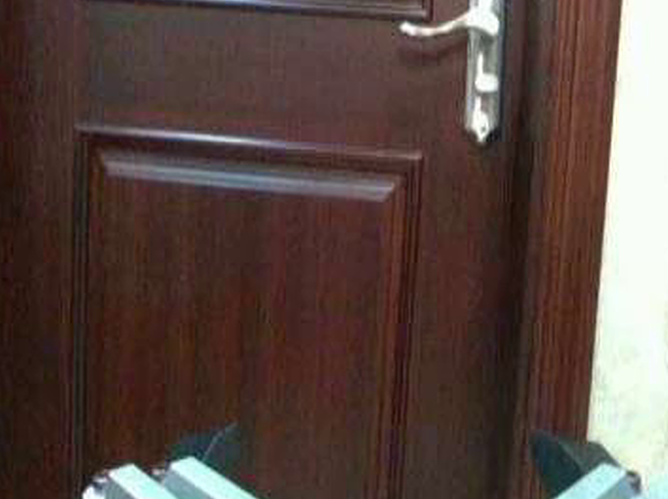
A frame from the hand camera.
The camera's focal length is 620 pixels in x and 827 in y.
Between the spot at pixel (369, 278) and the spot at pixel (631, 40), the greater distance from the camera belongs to the spot at pixel (369, 278).
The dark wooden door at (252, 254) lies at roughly 761 mm from the camera.
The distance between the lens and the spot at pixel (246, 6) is 741 mm.
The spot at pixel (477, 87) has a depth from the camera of 709 mm.
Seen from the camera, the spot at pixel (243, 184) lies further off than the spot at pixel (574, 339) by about 143 mm.
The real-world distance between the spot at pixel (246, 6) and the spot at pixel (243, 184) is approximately 161 mm.
